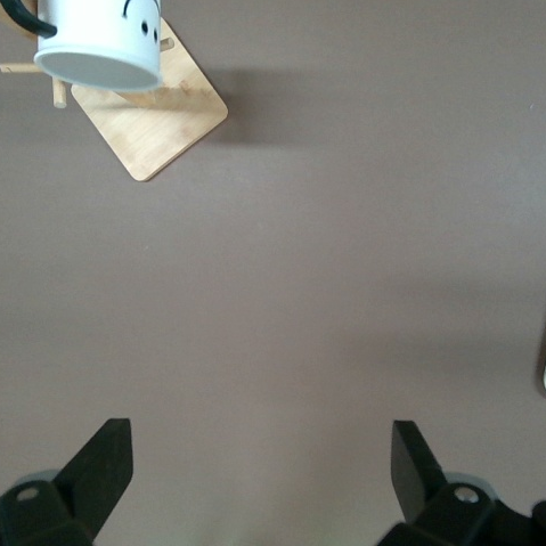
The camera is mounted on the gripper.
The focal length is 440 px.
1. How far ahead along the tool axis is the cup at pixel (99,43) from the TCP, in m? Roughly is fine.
Approximately 0.16 m.
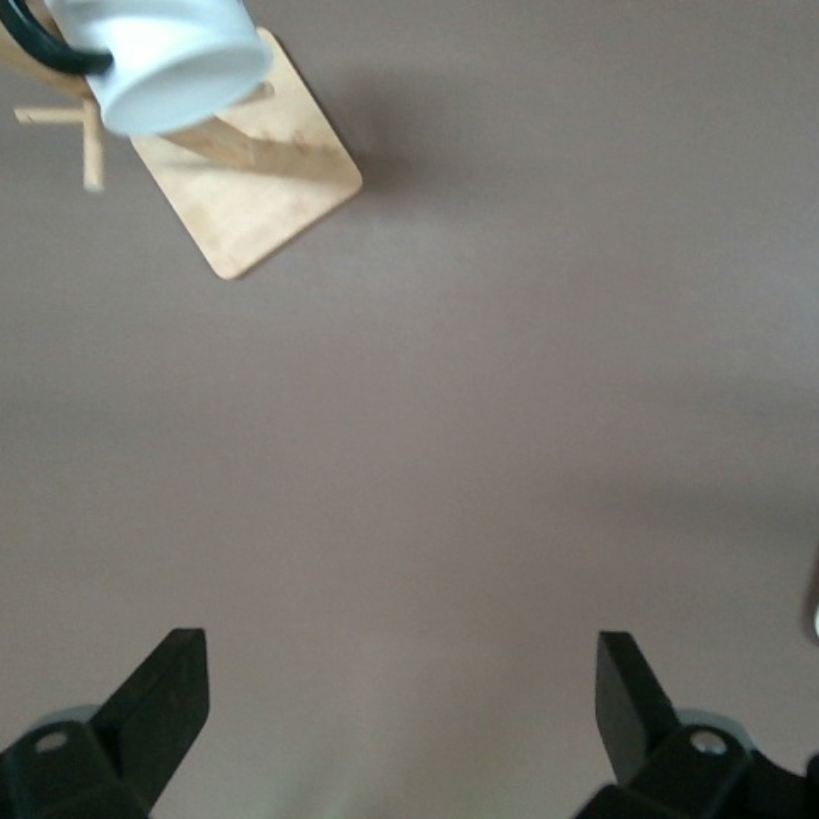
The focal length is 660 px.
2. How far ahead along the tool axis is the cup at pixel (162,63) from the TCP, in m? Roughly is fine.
Approximately 0.16 m.
